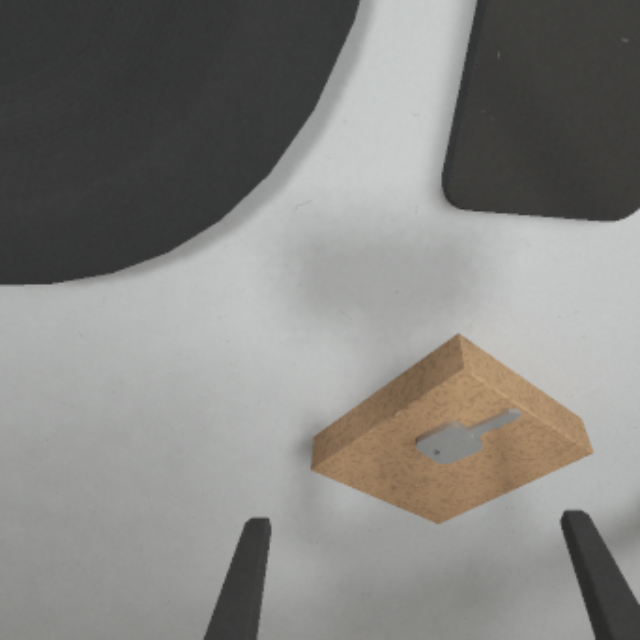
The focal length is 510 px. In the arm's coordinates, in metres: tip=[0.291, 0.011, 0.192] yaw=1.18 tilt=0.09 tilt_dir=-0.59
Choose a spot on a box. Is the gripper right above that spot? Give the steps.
Box: at (433, 401)
Going straight down, the gripper lands at: (398, 245)
Offset right in the image ≈ 0.016 m
Offset up in the image ≈ -0.067 m
Image right, in the arm's axes = (cos(yaw), sin(yaw)) = (cos(1.18), sin(1.18)) = (0.381, 0.925)
Image up, in the arm's axes = (-sin(yaw), cos(yaw)) = (-0.925, 0.381)
Move = offset right × image right + offset up × image up = 0.016 × (0.381, 0.925) + (-0.067) × (-0.925, 0.381) = (0.068, -0.011) m
Goal = tip + move = (0.291, 0.011) + (0.068, -0.011) = (0.359, 0.000) m
Distance to move = √(0.068² + (-0.011)²) = 0.069 m
Lined up (within 0.02 m)? 0.069 ≥ 0.02, so no
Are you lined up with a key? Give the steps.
Key: at (461, 436)
Going straight down, the gripper lands at: (398, 245)
Offset right in the image ≈ 0.031 m
Offset up in the image ≈ -0.090 m
Image right, in the arm's axes = (cos(yaw), sin(yaw)) = (cos(1.18), sin(1.18)) = (0.381, 0.925)
Image up, in the arm's axes = (-sin(yaw), cos(yaw)) = (-0.925, 0.381)
Move = offset right × image right + offset up × image up = 0.031 × (0.381, 0.925) + (-0.090) × (-0.925, 0.381) = (0.095, -0.006) m
Goal = tip + move = (0.291, 0.011) + (0.095, -0.006) = (0.386, 0.005) m
Distance to move = √(0.095² + (-0.006)²) = 0.095 m
Lined up (within 0.02 m)? 0.095 ≥ 0.02, so no
